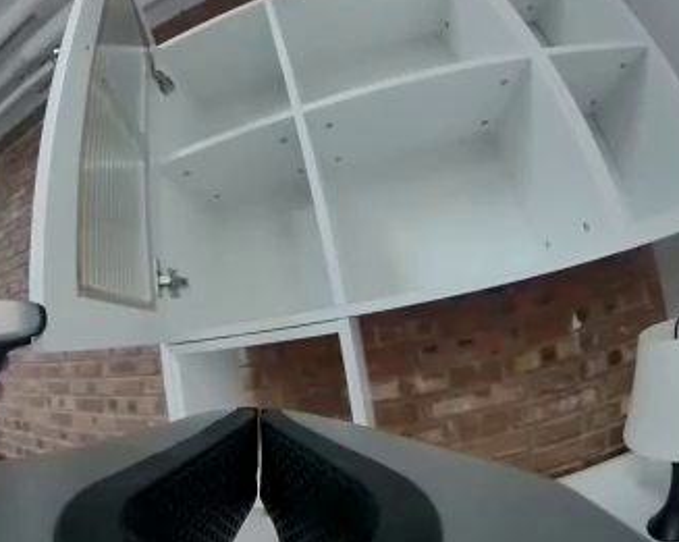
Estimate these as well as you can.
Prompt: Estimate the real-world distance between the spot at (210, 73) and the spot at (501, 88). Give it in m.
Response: 0.641

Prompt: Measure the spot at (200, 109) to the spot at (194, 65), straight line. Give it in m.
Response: 0.122

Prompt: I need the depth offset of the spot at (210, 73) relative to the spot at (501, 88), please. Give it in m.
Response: 0.142

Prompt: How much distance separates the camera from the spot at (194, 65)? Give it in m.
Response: 0.599

